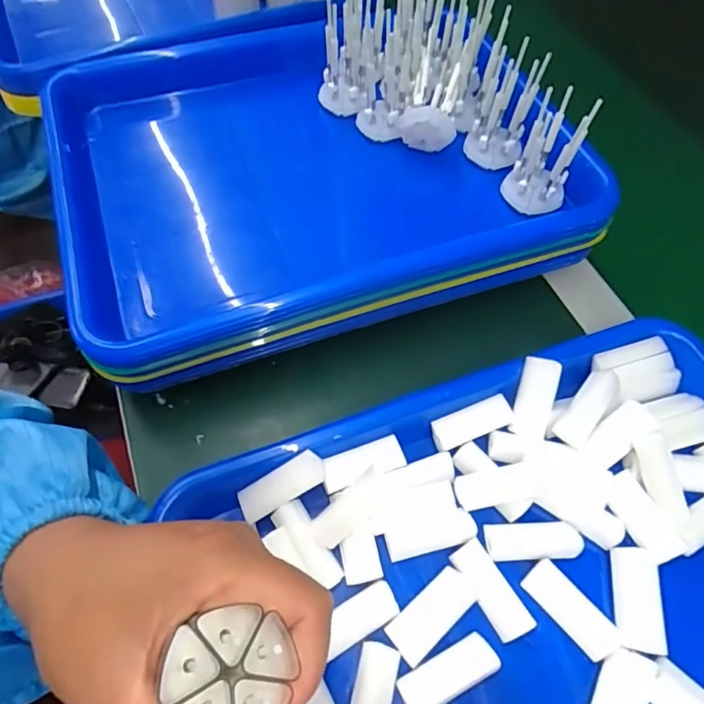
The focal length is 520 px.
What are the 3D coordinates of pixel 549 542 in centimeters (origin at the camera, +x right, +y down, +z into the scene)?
(10.2, 9.9, 27.3)

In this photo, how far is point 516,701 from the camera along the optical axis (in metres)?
0.242

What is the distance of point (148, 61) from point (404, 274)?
260mm

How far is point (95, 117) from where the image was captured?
0.378 metres

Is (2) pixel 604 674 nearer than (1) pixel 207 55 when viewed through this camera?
Yes

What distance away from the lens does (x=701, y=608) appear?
30.3 centimetres

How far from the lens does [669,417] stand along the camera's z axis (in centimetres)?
30.2

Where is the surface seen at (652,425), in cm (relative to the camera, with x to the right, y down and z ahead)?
(16.6, 4.0, 28.9)

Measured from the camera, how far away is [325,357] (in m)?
0.343

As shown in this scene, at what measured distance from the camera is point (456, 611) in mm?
259

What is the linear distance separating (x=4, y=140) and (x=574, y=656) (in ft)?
3.371

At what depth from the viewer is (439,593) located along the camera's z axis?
262mm

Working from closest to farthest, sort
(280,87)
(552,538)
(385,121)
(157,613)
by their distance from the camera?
(157,613) → (552,538) → (385,121) → (280,87)

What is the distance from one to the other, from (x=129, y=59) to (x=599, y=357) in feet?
1.256

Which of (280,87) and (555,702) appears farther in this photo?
(280,87)

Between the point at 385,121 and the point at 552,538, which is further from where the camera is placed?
the point at 385,121

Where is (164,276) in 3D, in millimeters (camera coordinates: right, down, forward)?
(-115, -46, 313)

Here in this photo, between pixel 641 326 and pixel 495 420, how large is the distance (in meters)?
0.111

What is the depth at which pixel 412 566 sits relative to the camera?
0.269 metres

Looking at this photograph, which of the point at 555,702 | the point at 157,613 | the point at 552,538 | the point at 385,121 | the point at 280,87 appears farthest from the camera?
the point at 280,87

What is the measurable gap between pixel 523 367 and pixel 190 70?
322 mm

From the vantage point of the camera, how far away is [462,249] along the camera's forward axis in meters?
0.291

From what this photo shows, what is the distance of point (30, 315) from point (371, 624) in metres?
0.666
